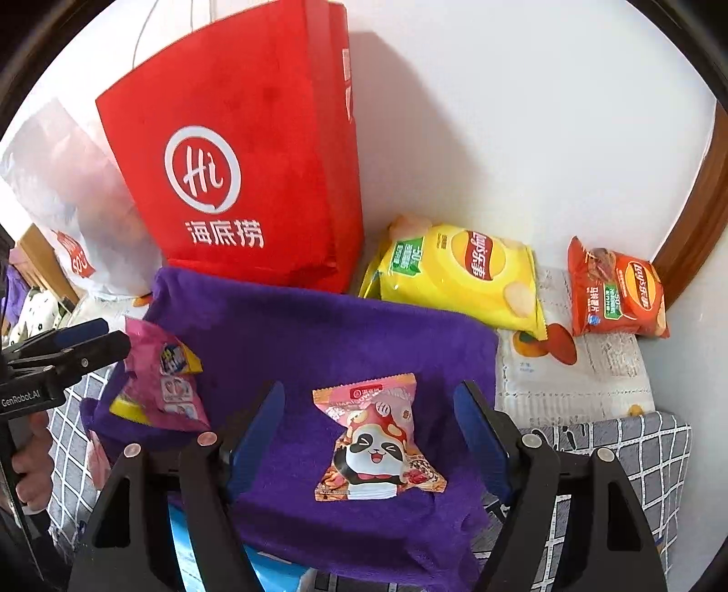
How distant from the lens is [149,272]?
28.2 centimetres

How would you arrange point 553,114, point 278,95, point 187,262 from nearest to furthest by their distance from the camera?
point 278,95, point 553,114, point 187,262

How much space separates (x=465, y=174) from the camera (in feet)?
0.843

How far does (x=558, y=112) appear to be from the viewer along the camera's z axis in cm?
17.4

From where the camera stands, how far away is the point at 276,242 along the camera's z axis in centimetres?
22.2

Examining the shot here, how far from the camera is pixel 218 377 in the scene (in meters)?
0.225

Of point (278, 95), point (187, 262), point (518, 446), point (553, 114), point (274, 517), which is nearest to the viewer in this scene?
point (518, 446)

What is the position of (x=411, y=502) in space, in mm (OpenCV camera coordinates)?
(29, 132, 158)

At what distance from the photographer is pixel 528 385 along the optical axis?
22.0 cm

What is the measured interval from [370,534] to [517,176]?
0.348m

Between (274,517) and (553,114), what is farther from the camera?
(553,114)

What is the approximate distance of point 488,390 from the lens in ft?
0.647

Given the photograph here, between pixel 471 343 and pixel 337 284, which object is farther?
pixel 337 284

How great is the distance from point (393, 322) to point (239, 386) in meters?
0.147

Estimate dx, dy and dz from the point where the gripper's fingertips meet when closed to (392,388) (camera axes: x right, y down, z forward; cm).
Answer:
(1.4, 1.6, 5.5)

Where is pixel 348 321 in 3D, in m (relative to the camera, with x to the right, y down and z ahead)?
(-0.019, 0.010, 0.243)

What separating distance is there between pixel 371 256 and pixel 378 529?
0.848 feet

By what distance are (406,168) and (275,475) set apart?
304mm

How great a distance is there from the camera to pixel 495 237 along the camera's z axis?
0.283m

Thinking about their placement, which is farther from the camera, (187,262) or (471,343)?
(187,262)

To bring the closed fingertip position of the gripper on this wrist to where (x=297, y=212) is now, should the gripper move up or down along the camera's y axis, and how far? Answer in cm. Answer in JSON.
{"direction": "up", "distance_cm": 10.9}

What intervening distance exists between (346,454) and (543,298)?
281 mm

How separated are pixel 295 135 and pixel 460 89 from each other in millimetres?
162

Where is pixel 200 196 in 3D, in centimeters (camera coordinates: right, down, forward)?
(-14.6, -9.8, 19.6)

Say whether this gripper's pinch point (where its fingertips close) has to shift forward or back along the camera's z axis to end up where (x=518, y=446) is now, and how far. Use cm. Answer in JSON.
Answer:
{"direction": "back", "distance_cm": 6.5}

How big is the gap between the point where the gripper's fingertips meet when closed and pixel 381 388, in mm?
54

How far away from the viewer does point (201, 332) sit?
0.819 ft
